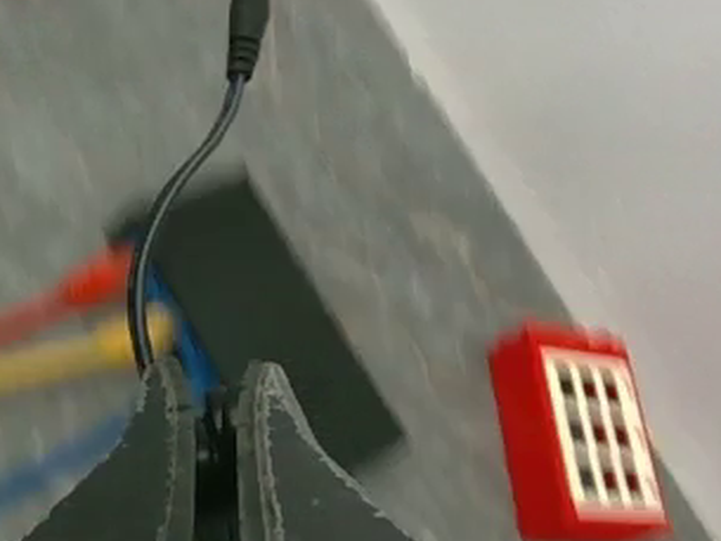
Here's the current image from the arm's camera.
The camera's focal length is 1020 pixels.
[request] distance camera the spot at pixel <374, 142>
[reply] That's 53.9 cm.
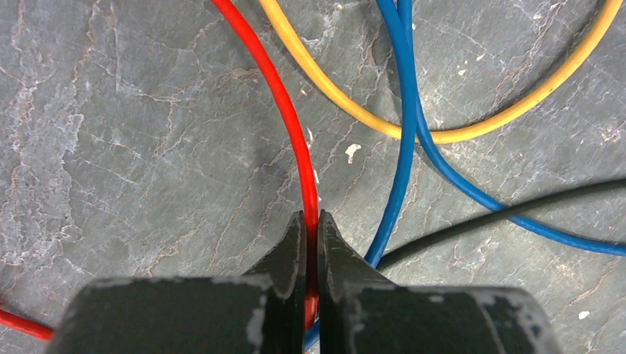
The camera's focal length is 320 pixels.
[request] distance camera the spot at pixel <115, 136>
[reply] That's 15.2 cm.
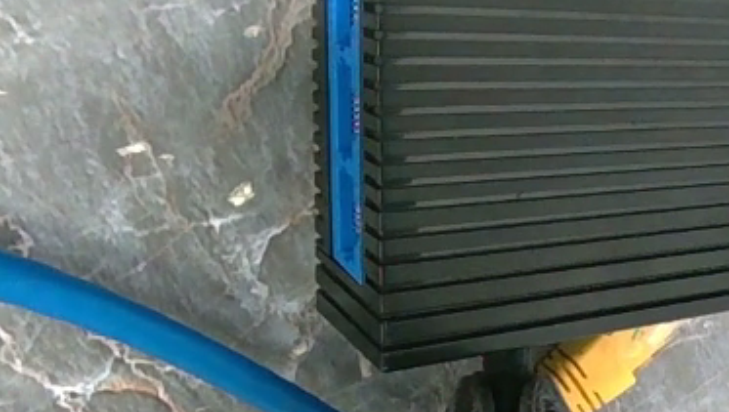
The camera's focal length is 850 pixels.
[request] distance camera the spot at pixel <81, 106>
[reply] That's 12.0 cm.
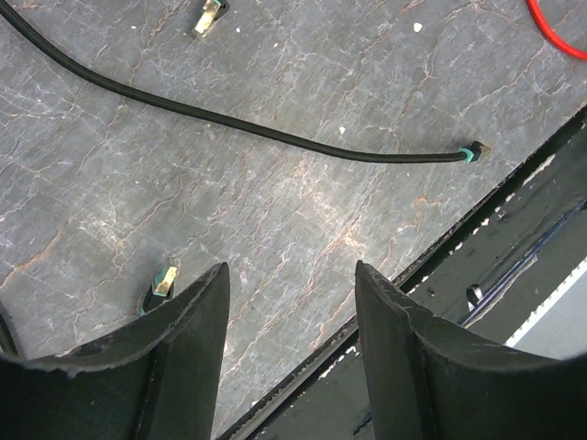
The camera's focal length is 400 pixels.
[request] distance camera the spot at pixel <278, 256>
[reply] That's 28.8 cm.
